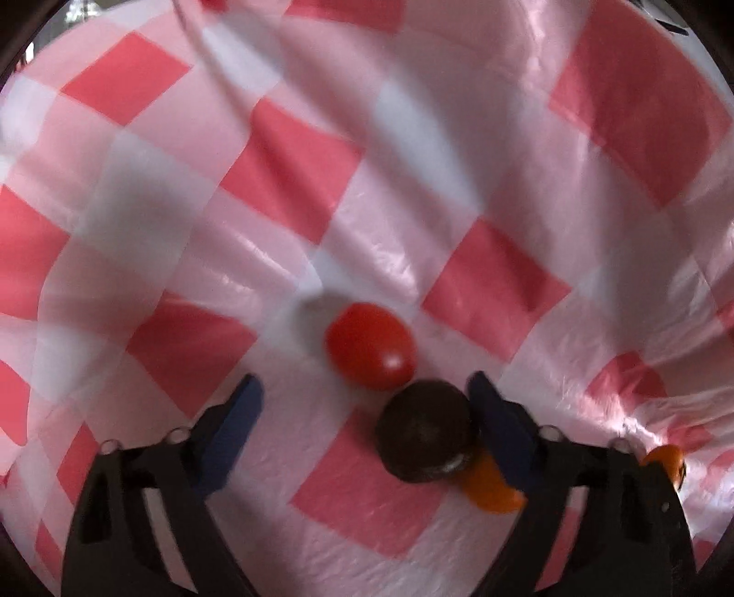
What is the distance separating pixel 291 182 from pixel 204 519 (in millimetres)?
117

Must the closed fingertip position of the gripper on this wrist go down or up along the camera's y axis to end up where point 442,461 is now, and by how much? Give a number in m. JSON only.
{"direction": "down", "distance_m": 0.022}

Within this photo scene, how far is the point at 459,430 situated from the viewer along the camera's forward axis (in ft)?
0.30

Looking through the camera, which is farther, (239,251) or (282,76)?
(239,251)

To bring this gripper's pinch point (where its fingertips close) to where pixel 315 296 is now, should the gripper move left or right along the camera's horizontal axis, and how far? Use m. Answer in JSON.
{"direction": "left", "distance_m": 0.023}

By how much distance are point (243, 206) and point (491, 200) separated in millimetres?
99

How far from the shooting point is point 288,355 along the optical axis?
126 millimetres

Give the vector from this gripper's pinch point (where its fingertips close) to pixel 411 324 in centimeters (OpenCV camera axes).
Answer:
(2.1, -2.5, 0.0)

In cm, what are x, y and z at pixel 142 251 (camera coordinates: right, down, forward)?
(-9.5, -2.1, 9.0)

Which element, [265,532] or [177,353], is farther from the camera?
[177,353]

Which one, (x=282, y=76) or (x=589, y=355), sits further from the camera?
(x=589, y=355)

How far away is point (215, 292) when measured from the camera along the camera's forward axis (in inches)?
4.45

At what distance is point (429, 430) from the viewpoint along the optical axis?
0.09 metres

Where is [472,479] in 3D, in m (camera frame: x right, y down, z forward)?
(0.043, 0.072, 0.093)

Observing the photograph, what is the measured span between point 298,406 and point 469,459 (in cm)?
7.6

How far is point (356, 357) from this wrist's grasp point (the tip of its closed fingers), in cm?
3.3

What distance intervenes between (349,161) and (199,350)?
109mm

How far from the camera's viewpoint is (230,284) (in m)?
0.12

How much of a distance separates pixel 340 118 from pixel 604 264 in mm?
111

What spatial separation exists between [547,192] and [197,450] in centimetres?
13.1

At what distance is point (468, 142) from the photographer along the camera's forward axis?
75 mm

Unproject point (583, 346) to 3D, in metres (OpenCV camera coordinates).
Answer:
(0.103, 0.021, 0.104)

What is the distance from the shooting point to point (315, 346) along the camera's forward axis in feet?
0.42

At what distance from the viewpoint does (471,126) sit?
70 millimetres

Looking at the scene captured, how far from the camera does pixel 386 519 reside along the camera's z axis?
0.09m

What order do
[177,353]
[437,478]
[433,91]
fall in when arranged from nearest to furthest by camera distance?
[433,91] → [437,478] → [177,353]

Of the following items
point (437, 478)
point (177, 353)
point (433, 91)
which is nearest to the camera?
point (433, 91)
